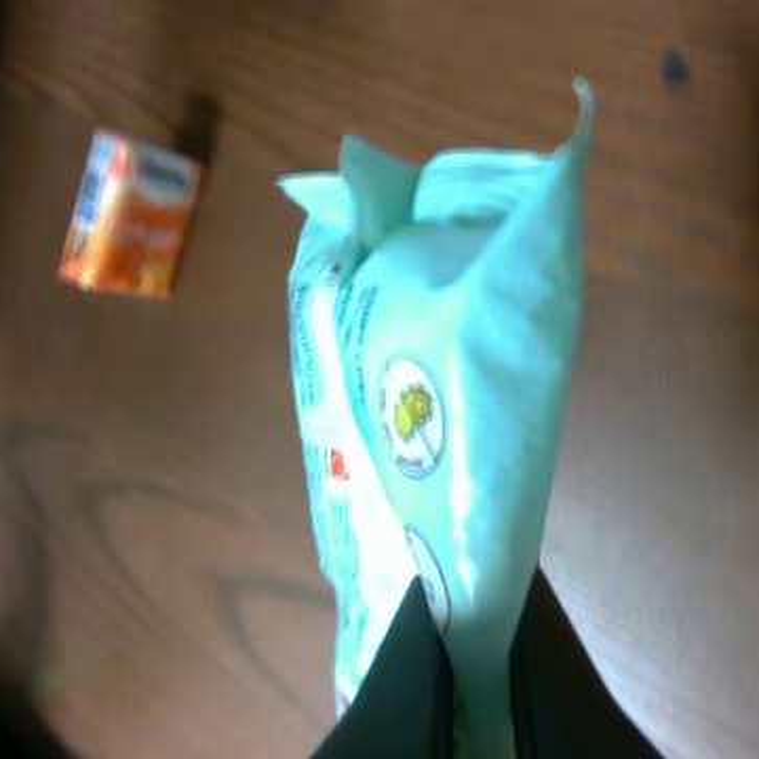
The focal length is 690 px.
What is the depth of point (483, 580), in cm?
7.7
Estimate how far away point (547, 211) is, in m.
0.082
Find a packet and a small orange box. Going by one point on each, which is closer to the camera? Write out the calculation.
Packet: pixel (435, 283), depth ~ 8.4 cm
Small orange box: pixel (140, 186), depth ~ 32.6 cm
Compare the depths: 8.4 < 32.6
Answer: packet
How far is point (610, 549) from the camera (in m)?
0.271
